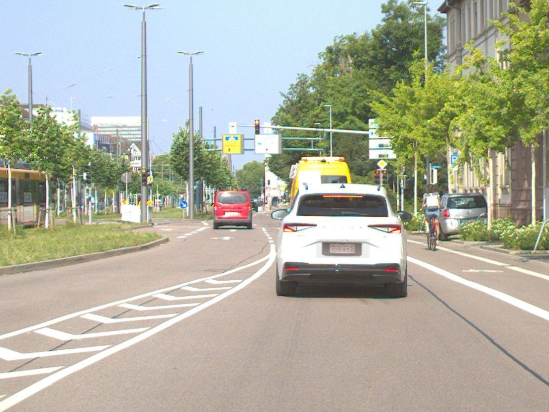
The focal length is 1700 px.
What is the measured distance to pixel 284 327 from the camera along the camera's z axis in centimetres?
2052

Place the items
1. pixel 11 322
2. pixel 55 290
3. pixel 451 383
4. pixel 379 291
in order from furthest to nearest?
pixel 55 290
pixel 379 291
pixel 11 322
pixel 451 383

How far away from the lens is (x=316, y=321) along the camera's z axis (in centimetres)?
2157

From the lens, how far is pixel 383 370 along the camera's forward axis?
50.3 ft

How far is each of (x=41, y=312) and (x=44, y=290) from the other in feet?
17.2

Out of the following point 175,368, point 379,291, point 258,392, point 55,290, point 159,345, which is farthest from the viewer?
point 55,290

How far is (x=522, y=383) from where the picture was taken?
1426 centimetres

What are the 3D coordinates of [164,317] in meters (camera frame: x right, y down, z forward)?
(-1.41, 1.43, 21.92)

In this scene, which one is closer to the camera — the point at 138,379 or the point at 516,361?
the point at 138,379

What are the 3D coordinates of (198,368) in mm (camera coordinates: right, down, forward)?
(-686, 1460, 15423)

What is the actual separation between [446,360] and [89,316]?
6.77 meters

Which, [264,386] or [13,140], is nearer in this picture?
[264,386]

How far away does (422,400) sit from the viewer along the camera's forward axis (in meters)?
13.0

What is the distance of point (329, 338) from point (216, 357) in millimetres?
2649

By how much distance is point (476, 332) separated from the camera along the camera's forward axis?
19839 millimetres

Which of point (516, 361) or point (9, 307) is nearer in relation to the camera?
point (516, 361)

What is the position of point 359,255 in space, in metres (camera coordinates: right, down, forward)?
(1.13, 0.65, 22.64)

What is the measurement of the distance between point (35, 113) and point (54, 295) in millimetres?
37120

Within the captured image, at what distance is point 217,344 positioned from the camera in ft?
59.0

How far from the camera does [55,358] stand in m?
16.4

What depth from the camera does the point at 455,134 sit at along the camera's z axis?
212 ft

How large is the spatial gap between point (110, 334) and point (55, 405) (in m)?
6.60

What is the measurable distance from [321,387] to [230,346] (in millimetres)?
4040
